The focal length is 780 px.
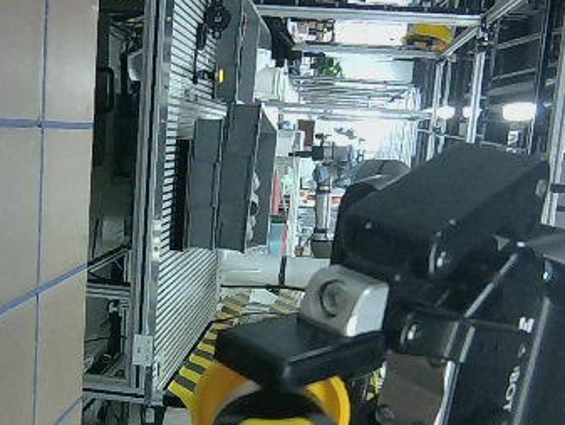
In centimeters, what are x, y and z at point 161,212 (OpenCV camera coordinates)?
(-30.0, 0.0, 191.1)

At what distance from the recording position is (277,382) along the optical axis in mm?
173

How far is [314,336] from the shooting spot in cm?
19.0

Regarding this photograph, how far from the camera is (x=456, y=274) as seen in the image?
0.732 feet

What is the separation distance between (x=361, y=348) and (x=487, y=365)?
0.164ft

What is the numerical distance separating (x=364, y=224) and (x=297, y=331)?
0.104ft

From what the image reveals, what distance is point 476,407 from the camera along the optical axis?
0.756ft

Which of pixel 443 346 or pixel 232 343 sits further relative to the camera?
pixel 443 346

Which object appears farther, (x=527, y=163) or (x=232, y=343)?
(x=527, y=163)

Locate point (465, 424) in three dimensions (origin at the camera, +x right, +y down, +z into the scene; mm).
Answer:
(53, 62, 229)

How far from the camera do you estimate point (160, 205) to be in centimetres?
189.2

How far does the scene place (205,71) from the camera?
2.14m

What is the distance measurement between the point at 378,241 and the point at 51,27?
98.0cm

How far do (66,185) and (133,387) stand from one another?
93.8 cm

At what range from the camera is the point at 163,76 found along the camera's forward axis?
1796 millimetres

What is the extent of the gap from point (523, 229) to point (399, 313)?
54 millimetres

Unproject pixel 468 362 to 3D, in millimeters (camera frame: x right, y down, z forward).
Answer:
(51, 41, 217)

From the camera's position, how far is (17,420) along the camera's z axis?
106.3cm

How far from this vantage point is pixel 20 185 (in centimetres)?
101.2

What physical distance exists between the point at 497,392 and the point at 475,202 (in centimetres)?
6.4
